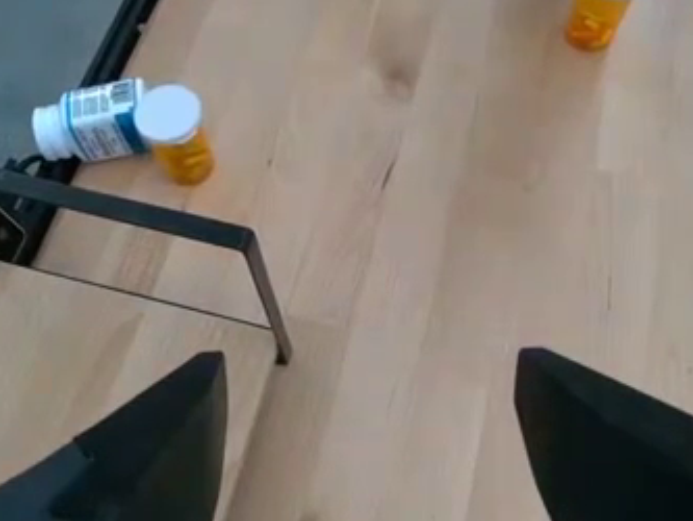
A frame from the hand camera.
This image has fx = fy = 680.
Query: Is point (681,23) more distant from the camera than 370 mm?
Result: Yes
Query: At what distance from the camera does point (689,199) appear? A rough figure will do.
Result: About 482 mm
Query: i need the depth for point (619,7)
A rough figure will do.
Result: About 496 mm
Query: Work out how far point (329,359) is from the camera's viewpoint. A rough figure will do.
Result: About 440 mm
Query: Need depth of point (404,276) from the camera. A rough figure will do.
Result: About 463 mm
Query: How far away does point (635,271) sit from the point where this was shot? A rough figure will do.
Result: About 461 mm
